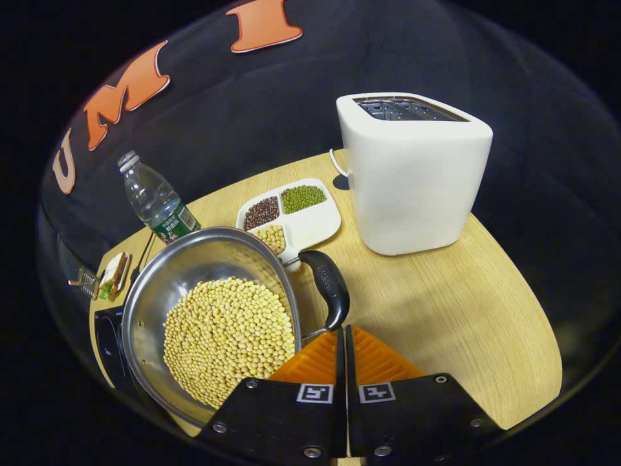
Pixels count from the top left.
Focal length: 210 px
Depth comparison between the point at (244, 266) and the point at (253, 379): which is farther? point at (244, 266)
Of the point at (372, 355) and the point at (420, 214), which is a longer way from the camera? point at (420, 214)
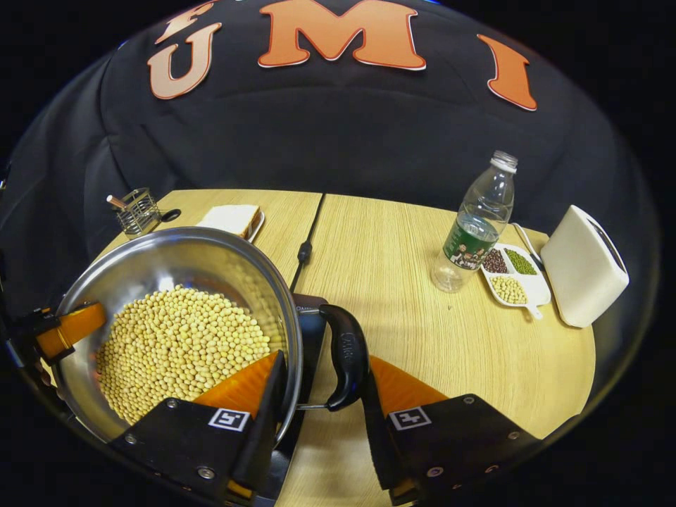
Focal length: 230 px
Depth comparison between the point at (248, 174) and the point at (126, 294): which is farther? point at (248, 174)
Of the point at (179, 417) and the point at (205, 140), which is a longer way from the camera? point at (205, 140)
